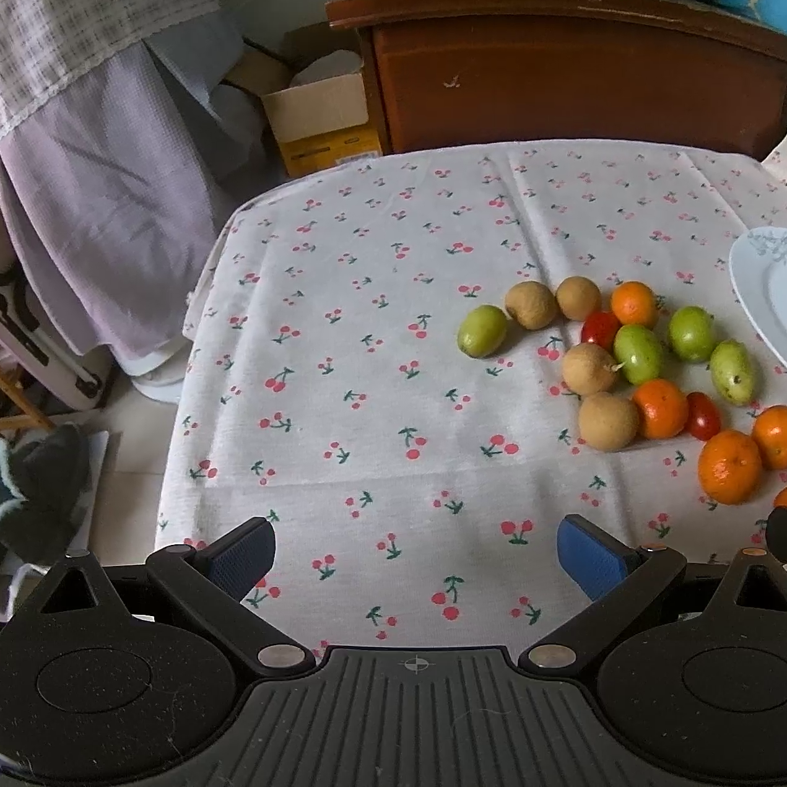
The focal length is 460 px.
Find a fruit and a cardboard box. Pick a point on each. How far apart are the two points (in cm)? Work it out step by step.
Fruit: pixel (608, 422), depth ≈ 20.0 cm
Cardboard box: pixel (319, 125), depth ≈ 48.4 cm
Offset across the image ≈ 41.4 cm
Depth offset = 48.4 - 20.0 = 28.4 cm
Total distance = sqrt(offset across the image^2 + depth offset^2) = sqrt(41.4^2 + 28.4^2) = 50.2 cm
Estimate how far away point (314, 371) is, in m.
0.264
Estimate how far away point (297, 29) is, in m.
0.575
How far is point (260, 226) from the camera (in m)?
0.363
